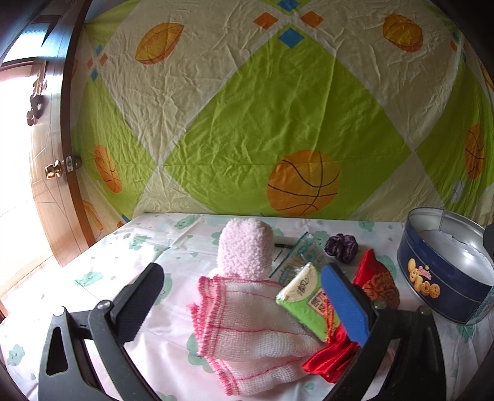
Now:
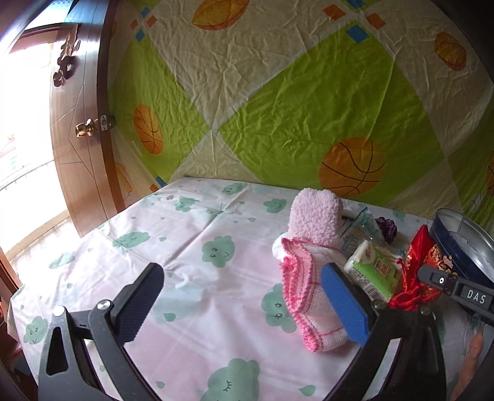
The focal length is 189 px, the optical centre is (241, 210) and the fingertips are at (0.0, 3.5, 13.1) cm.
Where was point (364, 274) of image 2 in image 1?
[293, 312]
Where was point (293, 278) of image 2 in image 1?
[199, 320]
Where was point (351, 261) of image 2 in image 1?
[278, 298]
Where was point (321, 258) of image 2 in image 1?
[236, 298]
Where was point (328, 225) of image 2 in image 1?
[251, 258]
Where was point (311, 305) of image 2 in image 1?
[215, 350]
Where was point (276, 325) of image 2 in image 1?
[198, 365]
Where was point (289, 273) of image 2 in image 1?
[197, 315]
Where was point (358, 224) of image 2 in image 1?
[296, 252]
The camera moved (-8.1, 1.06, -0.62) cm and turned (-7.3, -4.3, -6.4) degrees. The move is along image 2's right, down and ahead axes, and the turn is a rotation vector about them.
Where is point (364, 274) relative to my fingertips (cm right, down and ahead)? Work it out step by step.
Same point in image 1: (293, 312)
Lens distortion: too large to triangulate
Depth by eye ≈ 16.0 cm
Right of the camera ≈ 12.9 cm
Down from the camera ≈ 6.6 cm
Offset = (right, down, depth) − fingertips = (12.9, 6.6, 16.0) − (0.0, 3.5, 13.1) = (12.9, 3.1, 2.9) cm
If I closed now, would that point be between the fingertips? no
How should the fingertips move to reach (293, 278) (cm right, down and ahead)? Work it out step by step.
Same point in image 1: (199, 320)
Lens distortion: too large to triangulate
Depth by eye ≈ 15.8 cm
Right of the camera ≈ 4.7 cm
Down from the camera ≈ 6.1 cm
Offset = (right, down, depth) − fingertips = (4.7, 6.1, 15.8) − (0.0, 3.5, 13.1) = (4.7, 2.6, 2.7) cm
If I closed now, would that point be between the fingertips? no
